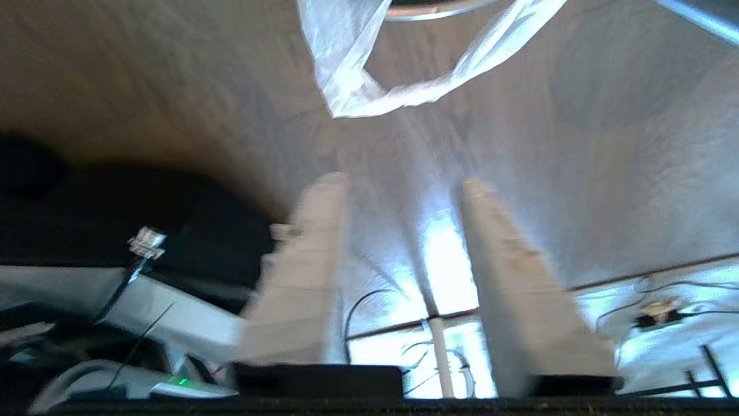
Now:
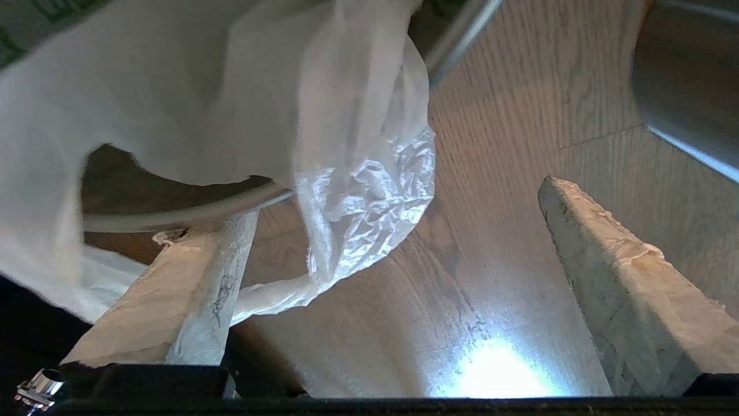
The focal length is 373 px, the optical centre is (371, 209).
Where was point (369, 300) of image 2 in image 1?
[389, 168]
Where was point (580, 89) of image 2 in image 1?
out of view
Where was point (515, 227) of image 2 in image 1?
[523, 93]
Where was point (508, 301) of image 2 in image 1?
[507, 162]
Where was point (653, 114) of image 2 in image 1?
out of view
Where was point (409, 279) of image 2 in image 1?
[427, 147]
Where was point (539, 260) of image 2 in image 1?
[539, 123]
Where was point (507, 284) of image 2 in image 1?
[509, 146]
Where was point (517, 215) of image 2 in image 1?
[526, 81]
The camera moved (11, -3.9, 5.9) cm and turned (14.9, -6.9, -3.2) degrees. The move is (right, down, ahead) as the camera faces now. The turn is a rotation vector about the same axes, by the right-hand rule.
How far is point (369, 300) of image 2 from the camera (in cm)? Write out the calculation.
In image 1: (389, 168)
Lens distortion: small
With the camera's turn undone = (389, 168) rotated by (-14.9, 6.9, 3.2) degrees = (435, 268)
Disparity in x = 435 - 369 = 66 px
Pixels from centre = 435 - 371 = 64 px
Depth = (focal length * move right - pixels from centre * move ahead) / disparity = (373 * 11 - 64 * 5.9) / 66 = (4103 - 377.6) / 66 = 3725.4 / 66 = 56.4 cm
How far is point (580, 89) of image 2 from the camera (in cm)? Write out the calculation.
In image 1: out of view, so can't triangulate
Depth ~ 38.0 cm
